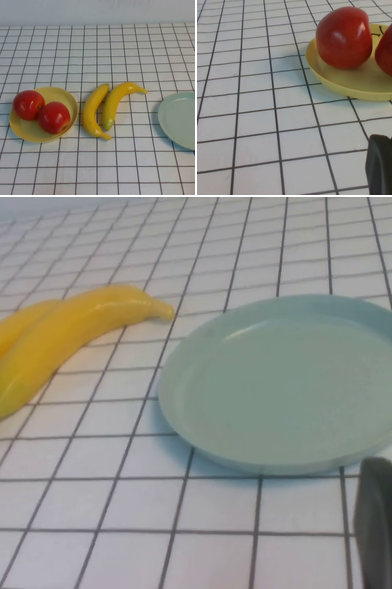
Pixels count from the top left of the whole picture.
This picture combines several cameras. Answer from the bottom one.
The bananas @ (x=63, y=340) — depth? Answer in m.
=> around 0.44 meters
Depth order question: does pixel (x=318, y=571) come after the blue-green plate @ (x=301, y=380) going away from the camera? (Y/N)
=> N
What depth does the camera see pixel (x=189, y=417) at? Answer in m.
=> around 0.36 meters
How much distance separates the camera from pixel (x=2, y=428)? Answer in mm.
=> around 411 millimeters
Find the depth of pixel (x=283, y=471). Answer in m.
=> around 0.29 meters
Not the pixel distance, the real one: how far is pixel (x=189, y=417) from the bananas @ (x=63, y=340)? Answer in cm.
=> around 15 centimeters
